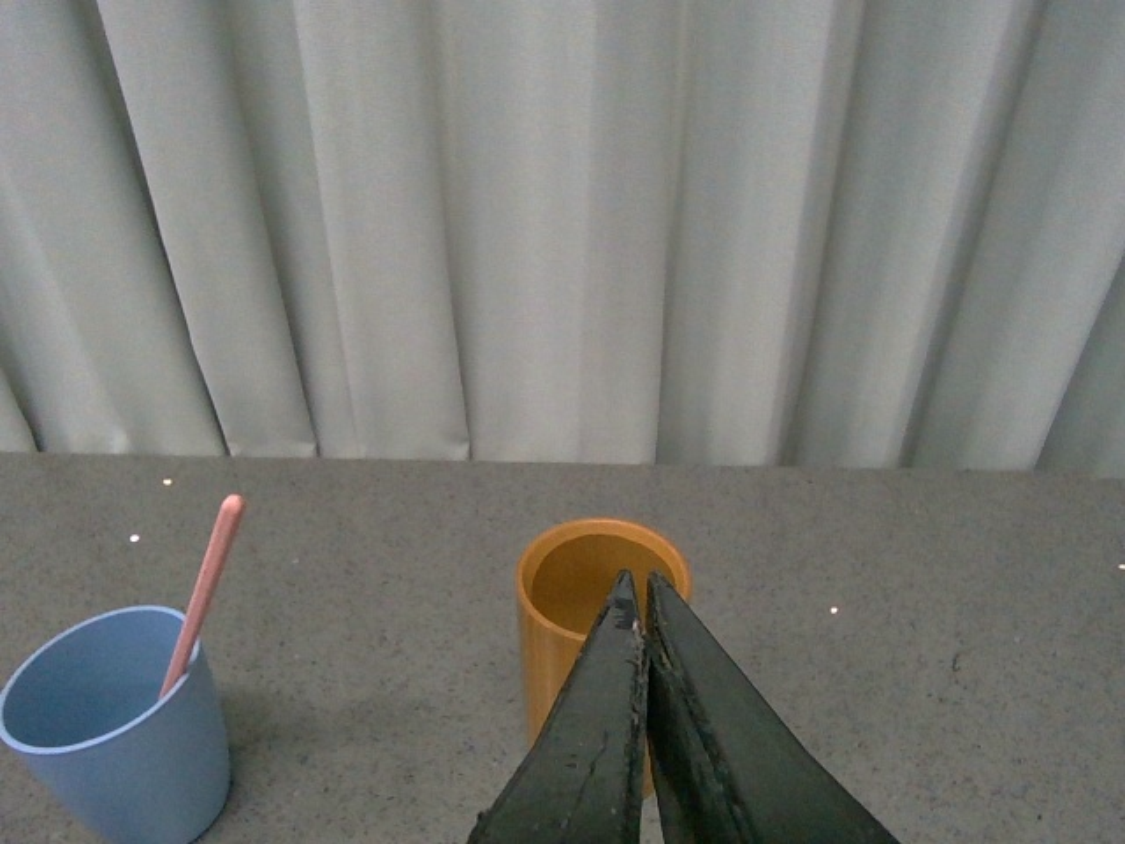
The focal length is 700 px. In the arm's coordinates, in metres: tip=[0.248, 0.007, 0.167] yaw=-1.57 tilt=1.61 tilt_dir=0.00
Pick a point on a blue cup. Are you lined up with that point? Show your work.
Blue cup: pixel (130, 756)
Spot straight below the gripper: below the picture
Error right in the picture ≈ -0.197 m
Error up in the picture ≈ 0.117 m
Picture right, in the arm's axes = (cos(yaw), sin(yaw)) = (cos(-1.57), sin(-1.57)) = (0.001, -1.000)
Picture up, in the arm's axes = (-sin(yaw), cos(yaw)) = (1.000, 0.001)
Move = error right × picture right + error up × picture up = -0.197 × (0.001, -1.000) + 0.117 × (1.000, 0.001) = (0.117, 0.197) m
New position = tip + move = (0.248, 0.007) + (0.117, 0.197) = (0.365, 0.204) m
Length of the move = √(0.117² + 0.197²) = 0.229 m
Lined up (within 0.02 m)? 0.229 ≥ 0.02, so no
